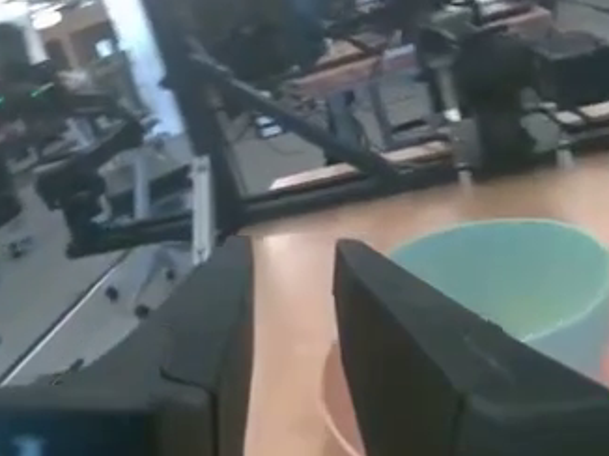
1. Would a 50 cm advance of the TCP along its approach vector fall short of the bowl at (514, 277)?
No
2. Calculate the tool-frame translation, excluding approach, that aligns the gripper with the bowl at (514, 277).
17.0 cm to the right, then 13.7 cm down
